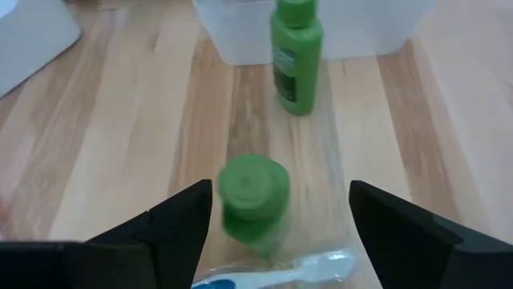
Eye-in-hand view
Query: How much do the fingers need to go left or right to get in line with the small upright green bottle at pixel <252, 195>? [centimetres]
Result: 1.2 cm to the left
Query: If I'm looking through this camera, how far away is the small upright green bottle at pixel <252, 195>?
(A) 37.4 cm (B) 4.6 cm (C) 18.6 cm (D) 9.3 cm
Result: D
